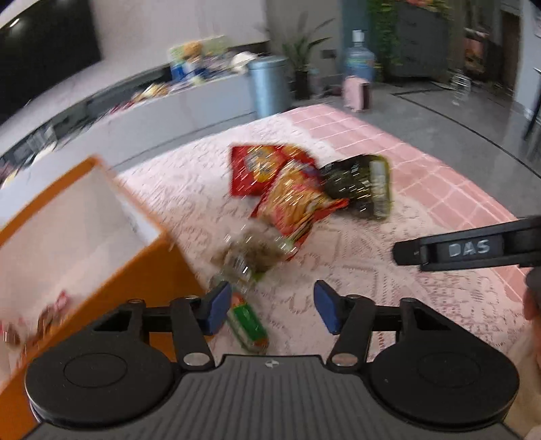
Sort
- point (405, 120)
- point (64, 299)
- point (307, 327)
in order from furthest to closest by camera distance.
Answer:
point (405, 120)
point (64, 299)
point (307, 327)

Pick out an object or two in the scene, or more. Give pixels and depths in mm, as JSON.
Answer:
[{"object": "snack bags", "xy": [294, 200], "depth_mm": 227}]

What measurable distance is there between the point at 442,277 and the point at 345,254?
10.5 cm

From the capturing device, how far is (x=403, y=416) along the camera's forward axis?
4.1cm

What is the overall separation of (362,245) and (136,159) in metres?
1.524

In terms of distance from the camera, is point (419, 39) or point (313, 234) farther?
point (419, 39)

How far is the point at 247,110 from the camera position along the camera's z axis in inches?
62.32

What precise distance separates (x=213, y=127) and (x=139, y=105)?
0.507 metres

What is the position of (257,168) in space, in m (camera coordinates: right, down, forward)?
(-0.017, -0.066, 0.282)

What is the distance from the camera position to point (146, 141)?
1384mm

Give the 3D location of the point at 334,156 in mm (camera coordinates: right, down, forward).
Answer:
(96, -107, 367)

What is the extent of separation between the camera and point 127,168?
1.311 m

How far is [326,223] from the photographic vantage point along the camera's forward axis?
0.271m

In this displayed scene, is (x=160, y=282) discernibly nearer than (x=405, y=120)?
Yes

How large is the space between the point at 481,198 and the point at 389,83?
8.153 ft

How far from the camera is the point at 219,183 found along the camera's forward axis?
347 millimetres

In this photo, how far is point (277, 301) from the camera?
212mm

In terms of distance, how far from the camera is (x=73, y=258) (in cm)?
25.3
